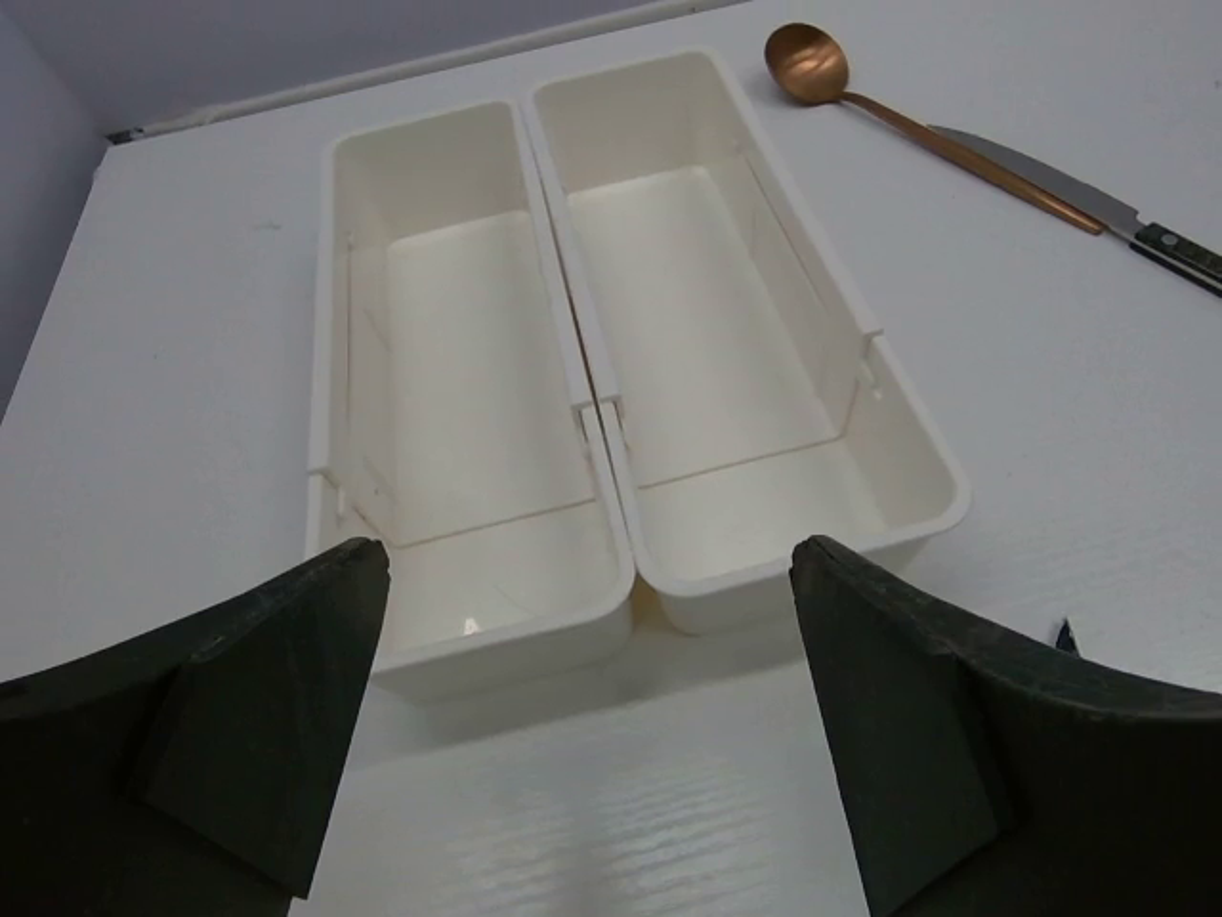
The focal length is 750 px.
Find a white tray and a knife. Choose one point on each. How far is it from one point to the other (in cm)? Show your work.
White tray: at (766, 425), depth ≈ 29.8 cm
Knife: at (1152, 239), depth ≈ 32.2 cm
Difference across the image ≈ 19.2 cm
Depth difference = 32.2 − 29.8 = 2.4 cm
Distance = √(difference across the image² + depth difference²) = √(19.2² + 2.4²) = 19.3 cm
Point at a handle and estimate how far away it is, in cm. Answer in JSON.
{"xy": [951, 151], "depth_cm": 37.4}
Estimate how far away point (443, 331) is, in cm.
35.5
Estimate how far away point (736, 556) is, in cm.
26.9
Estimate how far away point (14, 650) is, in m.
0.293
